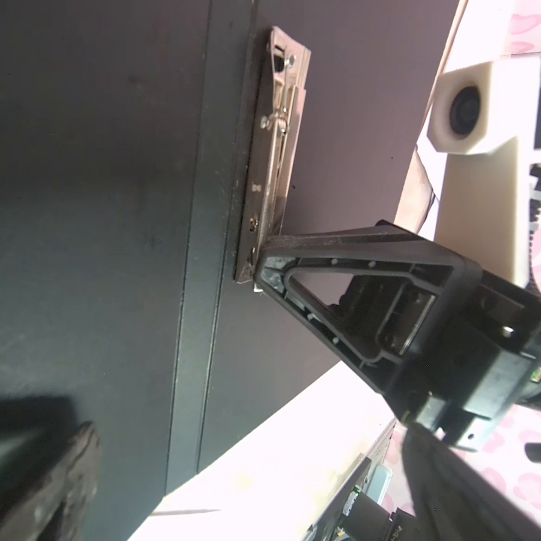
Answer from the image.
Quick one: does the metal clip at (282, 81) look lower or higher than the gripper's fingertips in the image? The metal clip at (282, 81) is higher in the image.
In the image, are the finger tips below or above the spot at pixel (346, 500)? The finger tips appear above the spot at pixel (346, 500) in the image.
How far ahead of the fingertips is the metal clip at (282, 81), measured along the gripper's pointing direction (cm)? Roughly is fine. Looks like 8 cm.
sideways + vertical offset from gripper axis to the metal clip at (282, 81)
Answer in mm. It's 16 mm right and 92 mm up.
